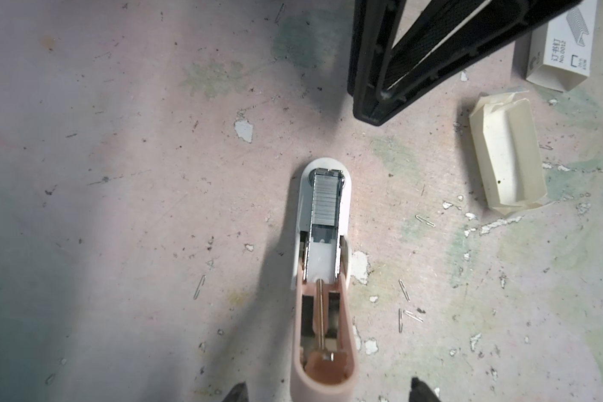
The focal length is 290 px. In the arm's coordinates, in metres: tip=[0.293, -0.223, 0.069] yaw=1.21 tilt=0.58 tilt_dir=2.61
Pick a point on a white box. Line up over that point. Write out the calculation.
White box: pixel (562, 40)
Spot straight below the gripper: (325, 394)
Offset right in the picture ≈ 0.148 m
Offset up in the picture ≈ 0.163 m
Picture right, in the arm's axes = (cos(yaw), sin(yaw)) = (cos(1.21), sin(1.21)) = (0.353, 0.936)
Picture up, in the arm's axes = (-sin(yaw), cos(yaw)) = (-0.936, 0.353)
Move = offset right × picture right + offset up × picture up = 0.148 × (0.353, 0.936) + 0.163 × (-0.936, 0.353) = (-0.100, 0.196) m
Target = tip + move = (0.293, -0.223) + (-0.100, 0.196) = (0.193, -0.027) m
Distance to move = √((-0.100)² + 0.196²) = 0.220 m
Lined up before the move (within 0.02 m)? 0.220 ≥ 0.02, so no
